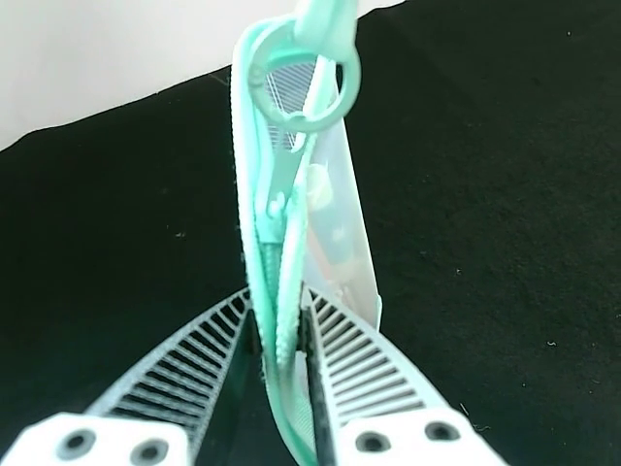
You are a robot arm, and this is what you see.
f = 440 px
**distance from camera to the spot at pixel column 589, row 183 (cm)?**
Depth: 34.2cm.

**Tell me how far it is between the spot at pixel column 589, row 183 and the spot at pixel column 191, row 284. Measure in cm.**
~31.2cm

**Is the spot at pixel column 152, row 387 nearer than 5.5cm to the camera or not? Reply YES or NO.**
NO

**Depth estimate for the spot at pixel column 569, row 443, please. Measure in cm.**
25.9cm from the camera.

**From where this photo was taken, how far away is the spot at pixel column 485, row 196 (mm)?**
Close to 339mm.

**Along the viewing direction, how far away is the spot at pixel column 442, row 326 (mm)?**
Roughly 292mm.

